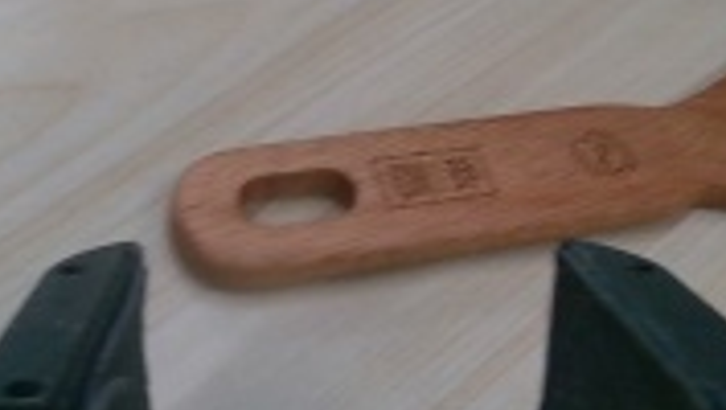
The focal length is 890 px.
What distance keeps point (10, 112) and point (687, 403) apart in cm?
12.2

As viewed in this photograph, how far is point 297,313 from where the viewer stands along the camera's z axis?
14.2cm

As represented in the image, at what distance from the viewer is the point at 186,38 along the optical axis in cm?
17.3

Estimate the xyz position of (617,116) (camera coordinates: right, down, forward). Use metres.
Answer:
(0.047, -0.016, 0.174)

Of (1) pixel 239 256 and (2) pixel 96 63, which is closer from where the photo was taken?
(1) pixel 239 256

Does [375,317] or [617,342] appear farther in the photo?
[375,317]

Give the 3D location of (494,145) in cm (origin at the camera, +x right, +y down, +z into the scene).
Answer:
(2.3, -1.0, 16.2)

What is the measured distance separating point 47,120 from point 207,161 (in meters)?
0.03

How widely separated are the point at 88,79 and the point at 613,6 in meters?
0.12

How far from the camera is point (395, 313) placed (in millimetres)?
147

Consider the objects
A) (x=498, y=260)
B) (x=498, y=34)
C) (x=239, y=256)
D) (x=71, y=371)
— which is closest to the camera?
(x=71, y=371)

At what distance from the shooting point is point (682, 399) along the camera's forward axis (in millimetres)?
76

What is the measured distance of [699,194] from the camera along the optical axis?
0.564 ft

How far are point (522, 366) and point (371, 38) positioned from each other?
0.248 ft

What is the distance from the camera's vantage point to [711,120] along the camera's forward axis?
0.18 meters

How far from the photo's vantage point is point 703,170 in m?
0.17

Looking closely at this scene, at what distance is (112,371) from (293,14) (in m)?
0.12

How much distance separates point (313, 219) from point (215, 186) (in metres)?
0.02

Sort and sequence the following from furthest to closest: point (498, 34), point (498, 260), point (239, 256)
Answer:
point (498, 34)
point (498, 260)
point (239, 256)

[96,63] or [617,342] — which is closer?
[617,342]

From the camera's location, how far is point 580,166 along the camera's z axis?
16.4cm

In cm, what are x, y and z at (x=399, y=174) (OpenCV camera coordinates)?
(0.6, -0.5, 15.3)

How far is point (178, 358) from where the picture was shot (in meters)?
0.13
